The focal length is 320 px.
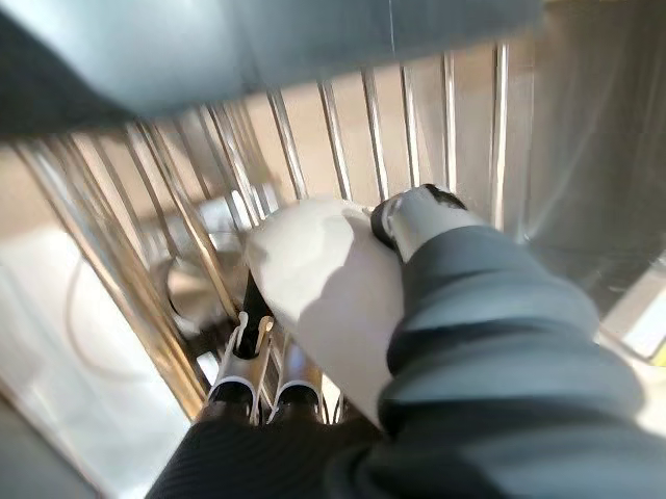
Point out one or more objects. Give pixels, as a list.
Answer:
- plate (317,297)

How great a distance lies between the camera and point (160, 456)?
11.35 inches

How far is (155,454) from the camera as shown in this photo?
0.940 feet
